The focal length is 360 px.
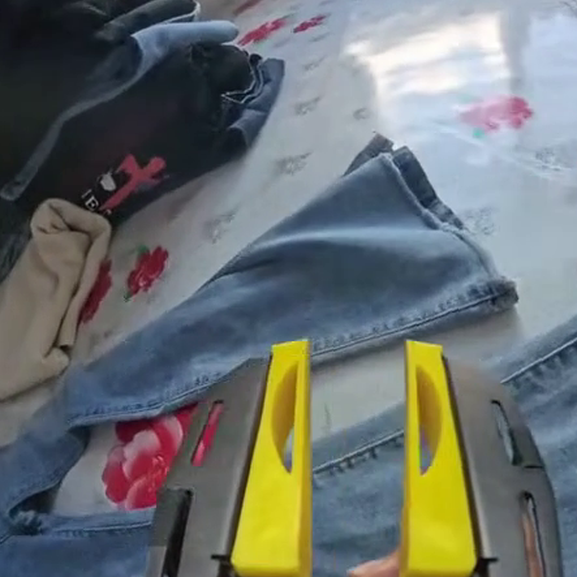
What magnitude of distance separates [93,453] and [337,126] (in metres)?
0.558

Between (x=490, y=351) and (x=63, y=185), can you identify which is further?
(x=63, y=185)

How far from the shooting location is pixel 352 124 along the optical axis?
0.490 meters

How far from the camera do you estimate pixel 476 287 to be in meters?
0.279

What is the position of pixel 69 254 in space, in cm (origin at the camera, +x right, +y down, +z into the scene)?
(-40.7, -7.5, 62.7)

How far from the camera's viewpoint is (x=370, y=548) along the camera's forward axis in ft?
0.710

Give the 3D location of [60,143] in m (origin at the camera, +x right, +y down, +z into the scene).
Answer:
(-0.357, -0.235, 0.504)

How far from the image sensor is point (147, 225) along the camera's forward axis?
62.2cm

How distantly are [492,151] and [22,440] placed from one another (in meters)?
0.757

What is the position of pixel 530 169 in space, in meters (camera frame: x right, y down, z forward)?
(0.245, -0.133, 0.321)

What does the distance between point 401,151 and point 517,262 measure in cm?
16.7

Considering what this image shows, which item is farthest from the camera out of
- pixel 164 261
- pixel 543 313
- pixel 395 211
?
pixel 164 261

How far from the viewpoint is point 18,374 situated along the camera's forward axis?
577 millimetres

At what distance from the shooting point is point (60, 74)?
1.328 ft

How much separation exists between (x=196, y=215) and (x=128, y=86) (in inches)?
8.39

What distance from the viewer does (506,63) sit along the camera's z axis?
427mm

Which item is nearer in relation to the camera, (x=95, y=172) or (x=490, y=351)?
(x=490, y=351)

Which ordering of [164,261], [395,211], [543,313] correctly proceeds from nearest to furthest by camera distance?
[543,313], [395,211], [164,261]

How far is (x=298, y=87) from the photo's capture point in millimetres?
624

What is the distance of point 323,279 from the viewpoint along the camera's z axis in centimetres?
34.5

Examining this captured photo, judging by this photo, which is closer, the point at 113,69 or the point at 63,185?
the point at 113,69

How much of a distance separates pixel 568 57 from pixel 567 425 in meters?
0.526

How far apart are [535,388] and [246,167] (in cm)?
48.8
